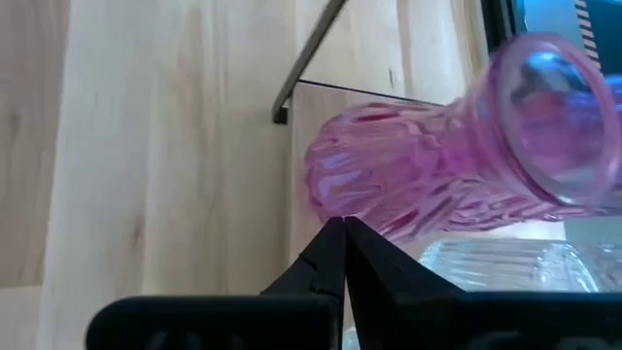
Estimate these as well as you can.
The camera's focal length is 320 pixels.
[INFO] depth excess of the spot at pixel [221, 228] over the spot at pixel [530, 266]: 6.5 cm
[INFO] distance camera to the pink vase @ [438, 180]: 12.6 cm
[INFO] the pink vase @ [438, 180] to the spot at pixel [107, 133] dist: 17.3 cm
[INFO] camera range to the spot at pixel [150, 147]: 17.9 cm
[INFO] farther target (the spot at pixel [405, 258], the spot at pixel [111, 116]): the spot at pixel [111, 116]
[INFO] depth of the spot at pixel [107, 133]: 17.3 cm
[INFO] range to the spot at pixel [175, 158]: 18.3 cm
